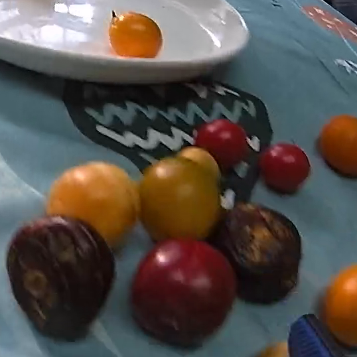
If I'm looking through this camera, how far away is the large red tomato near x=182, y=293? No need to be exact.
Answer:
Somewhere near 14 centimeters.
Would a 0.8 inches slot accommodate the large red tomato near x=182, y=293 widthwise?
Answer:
nope
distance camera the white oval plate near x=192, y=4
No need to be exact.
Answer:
37 centimeters or so.
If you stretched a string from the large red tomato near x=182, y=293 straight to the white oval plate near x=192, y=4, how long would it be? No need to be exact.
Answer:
That's roughly 33 centimeters.
